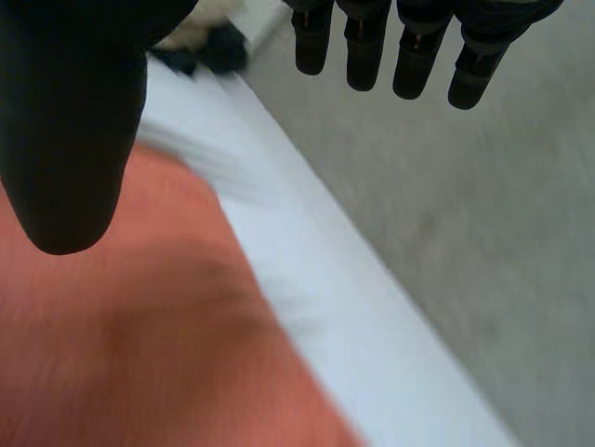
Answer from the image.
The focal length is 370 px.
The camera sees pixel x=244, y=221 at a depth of 378 mm.
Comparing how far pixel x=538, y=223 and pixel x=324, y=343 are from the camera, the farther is pixel x=538, y=223.
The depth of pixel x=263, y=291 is 311 mm.
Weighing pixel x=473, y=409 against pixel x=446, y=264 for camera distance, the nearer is pixel x=473, y=409.
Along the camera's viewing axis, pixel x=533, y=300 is 530 mm out.
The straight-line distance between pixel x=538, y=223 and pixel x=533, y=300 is 112 mm.
